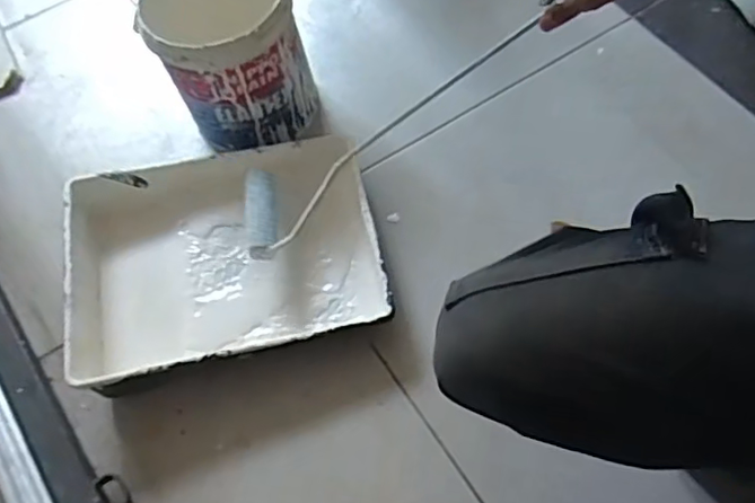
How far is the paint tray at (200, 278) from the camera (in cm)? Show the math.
Endpoints: (65, 303), (377, 230)
Physical size ≈ 39.4 cm
Size in pixels = √((377 - 65)² + (303 - 230)²) = 320 px
Focal length ≈ 660 px
Depth = focal length · physical size / size in pixels = 660 · 39.4 / 320 = 81.3 cm
